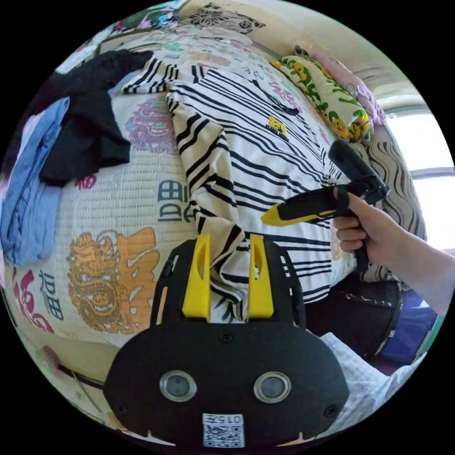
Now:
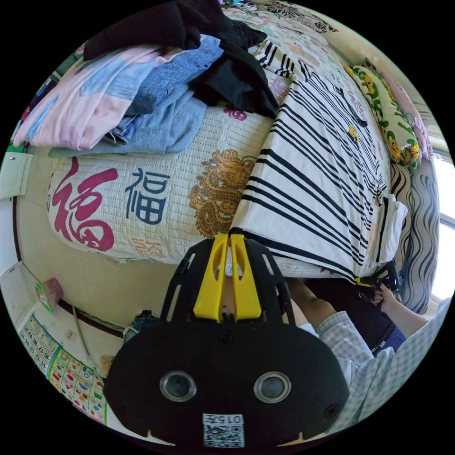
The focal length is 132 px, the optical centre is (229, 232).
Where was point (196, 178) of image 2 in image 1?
[67, 276]
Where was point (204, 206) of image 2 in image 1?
[81, 303]
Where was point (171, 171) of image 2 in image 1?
[53, 271]
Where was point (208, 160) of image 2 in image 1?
[69, 254]
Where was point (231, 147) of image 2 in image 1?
[83, 229]
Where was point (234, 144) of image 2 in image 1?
[86, 224]
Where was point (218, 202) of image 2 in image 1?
[89, 297]
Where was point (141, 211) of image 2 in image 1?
[52, 309]
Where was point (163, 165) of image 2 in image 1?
[48, 266]
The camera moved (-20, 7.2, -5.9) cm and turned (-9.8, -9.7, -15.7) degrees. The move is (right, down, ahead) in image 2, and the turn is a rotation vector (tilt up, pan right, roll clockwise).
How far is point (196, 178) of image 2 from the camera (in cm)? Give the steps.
Match in image 1: (67, 276)
Lens distortion: too large to triangulate
Estimated depth: about 21.6 cm
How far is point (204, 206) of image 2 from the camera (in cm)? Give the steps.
Match in image 1: (81, 303)
Lens distortion: too large to triangulate
Estimated depth: about 22.5 cm
